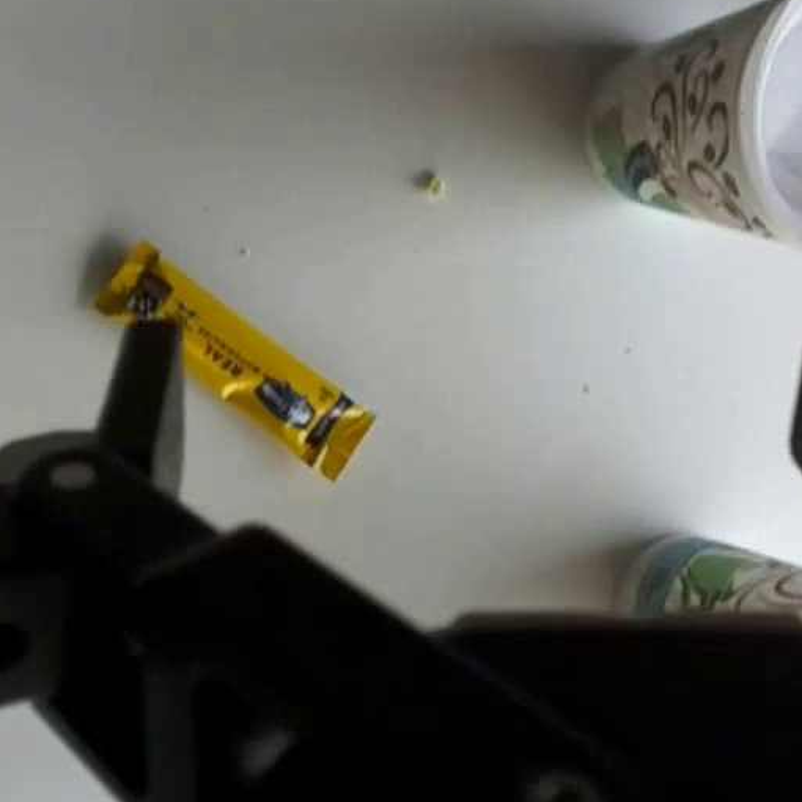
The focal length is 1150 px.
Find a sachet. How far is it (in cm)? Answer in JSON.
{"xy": [263, 382], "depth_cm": 40.6}
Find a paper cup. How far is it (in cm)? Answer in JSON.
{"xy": [735, 581], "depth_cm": 40.7}
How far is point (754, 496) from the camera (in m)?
0.468
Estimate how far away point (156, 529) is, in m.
0.106
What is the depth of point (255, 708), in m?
0.085
